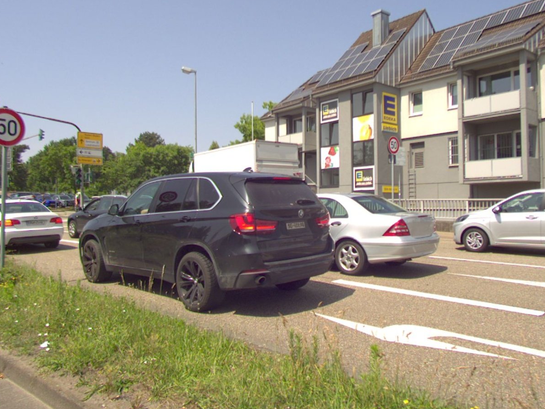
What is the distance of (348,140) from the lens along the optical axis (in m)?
27.9

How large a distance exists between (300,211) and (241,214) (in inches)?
26.3

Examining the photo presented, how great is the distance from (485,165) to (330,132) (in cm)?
1097

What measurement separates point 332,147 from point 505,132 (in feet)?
32.9

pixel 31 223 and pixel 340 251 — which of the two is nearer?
pixel 340 251

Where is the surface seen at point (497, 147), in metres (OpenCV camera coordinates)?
(11.64, -2.85, 23.46)

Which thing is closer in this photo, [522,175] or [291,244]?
[291,244]

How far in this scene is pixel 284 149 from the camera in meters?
16.1

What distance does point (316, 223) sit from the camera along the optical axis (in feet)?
17.8

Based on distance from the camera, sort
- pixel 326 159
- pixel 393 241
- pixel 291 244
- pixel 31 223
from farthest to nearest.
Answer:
pixel 326 159, pixel 31 223, pixel 393 241, pixel 291 244

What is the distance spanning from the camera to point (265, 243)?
4.96 m

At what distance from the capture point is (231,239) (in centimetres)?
500

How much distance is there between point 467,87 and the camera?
959 inches

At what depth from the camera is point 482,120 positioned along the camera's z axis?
74.9ft

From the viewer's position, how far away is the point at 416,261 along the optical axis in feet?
23.3

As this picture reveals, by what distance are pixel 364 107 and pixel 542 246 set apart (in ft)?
70.5

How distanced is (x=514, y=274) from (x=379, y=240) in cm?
250

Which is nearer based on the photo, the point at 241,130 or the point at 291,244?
the point at 291,244

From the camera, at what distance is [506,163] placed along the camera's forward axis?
2162cm

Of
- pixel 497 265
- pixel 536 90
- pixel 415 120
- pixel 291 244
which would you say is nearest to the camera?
pixel 291 244

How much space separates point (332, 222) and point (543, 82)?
818 inches

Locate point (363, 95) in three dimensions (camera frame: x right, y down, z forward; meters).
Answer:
(5.96, -6.89, 29.51)

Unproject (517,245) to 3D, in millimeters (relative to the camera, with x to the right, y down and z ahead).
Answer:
(5584, 897, 10390)
